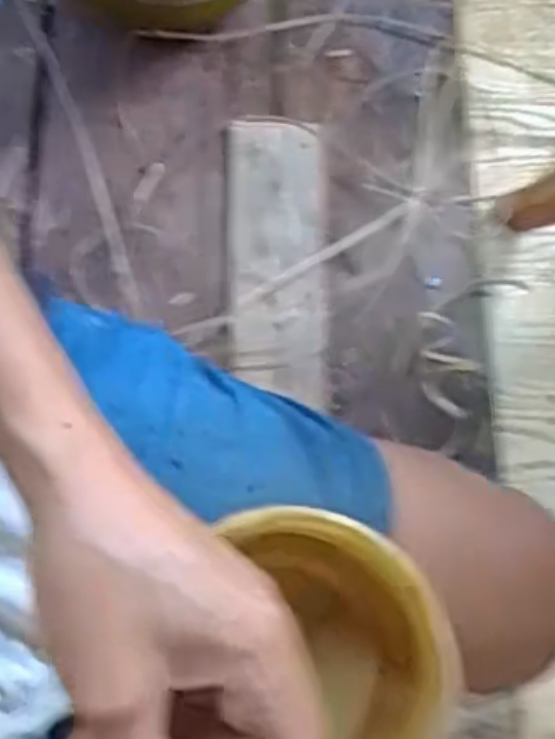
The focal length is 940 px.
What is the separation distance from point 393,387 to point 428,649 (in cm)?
58.1

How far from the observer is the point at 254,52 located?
3.411ft

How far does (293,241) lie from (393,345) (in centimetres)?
15.0

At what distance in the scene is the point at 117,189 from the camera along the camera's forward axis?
98.5 centimetres

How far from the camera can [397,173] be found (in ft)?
3.363

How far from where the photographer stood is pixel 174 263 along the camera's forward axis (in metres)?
0.970

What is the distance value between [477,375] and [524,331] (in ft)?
0.240

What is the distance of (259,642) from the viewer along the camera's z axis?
313 mm

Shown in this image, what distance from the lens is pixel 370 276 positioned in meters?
0.973

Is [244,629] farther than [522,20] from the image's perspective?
No

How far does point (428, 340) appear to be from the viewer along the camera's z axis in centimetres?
97.0

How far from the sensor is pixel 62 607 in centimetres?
30.0

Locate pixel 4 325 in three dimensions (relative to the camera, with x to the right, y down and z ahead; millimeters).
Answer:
(-95, -16, 324)

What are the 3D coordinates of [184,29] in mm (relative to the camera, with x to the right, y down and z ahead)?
(-103, -378, 1008)

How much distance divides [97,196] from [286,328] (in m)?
0.247

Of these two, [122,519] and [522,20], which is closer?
[122,519]

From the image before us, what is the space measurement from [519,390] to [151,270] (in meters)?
0.393

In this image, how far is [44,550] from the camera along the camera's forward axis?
302 mm

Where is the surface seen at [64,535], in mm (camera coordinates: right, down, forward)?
(-67, 51, 301)

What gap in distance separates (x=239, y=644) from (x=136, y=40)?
861 millimetres
